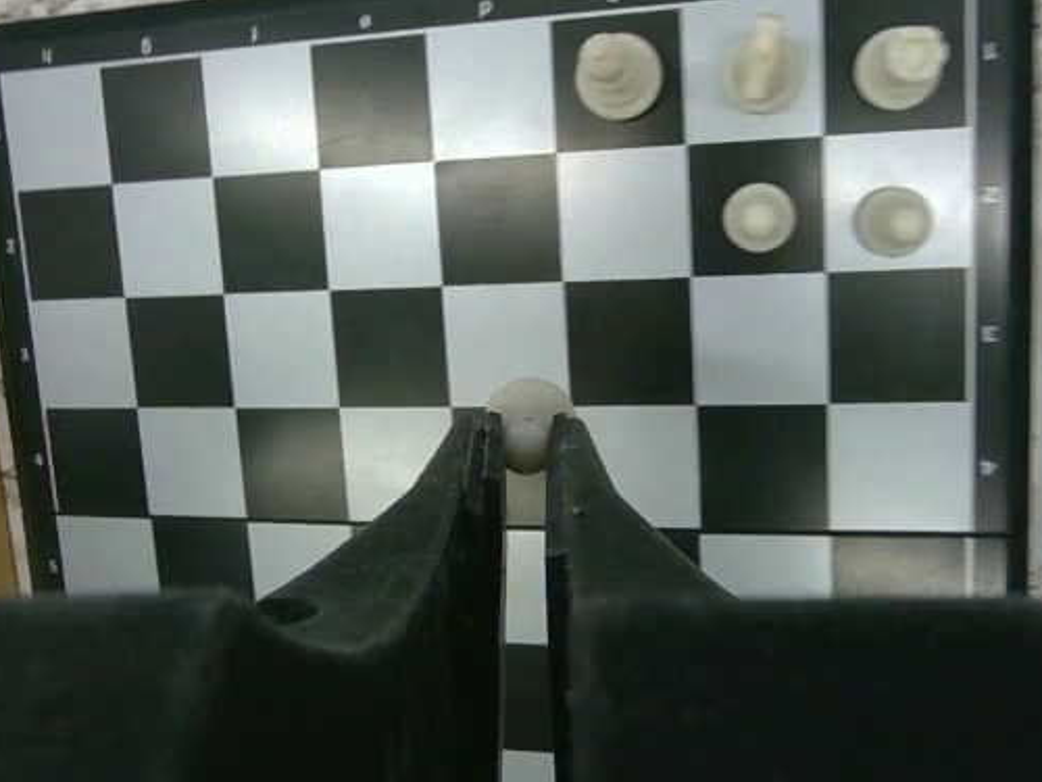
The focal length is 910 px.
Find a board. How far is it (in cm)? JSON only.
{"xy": [332, 226], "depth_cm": 23.7}
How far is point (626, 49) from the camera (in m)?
0.209
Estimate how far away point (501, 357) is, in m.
0.233
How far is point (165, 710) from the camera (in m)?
0.031
